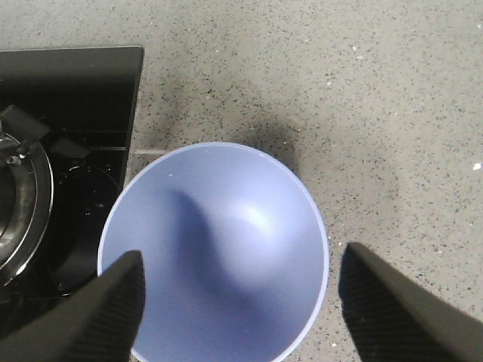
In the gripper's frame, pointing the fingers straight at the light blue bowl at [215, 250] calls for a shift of 2.2 cm left and 9.3 cm down.
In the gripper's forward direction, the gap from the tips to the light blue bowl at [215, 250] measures 16.1 cm.
